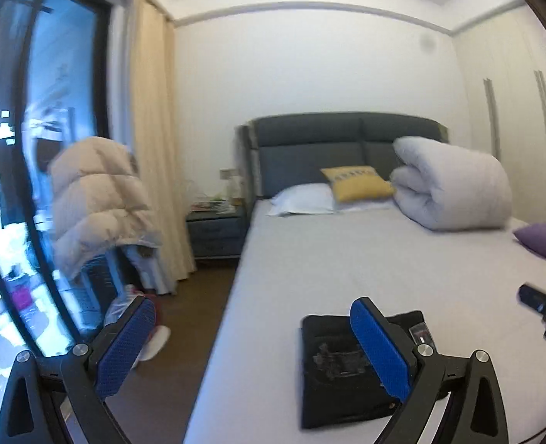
<question>Tell me which of the spot at pixel (209,432) and the spot at pixel (363,224) sits nearer to the lens.</question>
<answer>the spot at pixel (209,432)</answer>
<question>Which object has the greater depth, the spot at pixel (195,365) or the spot at pixel (291,76)?</question>
<answer>the spot at pixel (291,76)</answer>
<question>Could you estimate how far the spot at pixel (376,114) is from the camera?</question>
<answer>6.9 feet</answer>
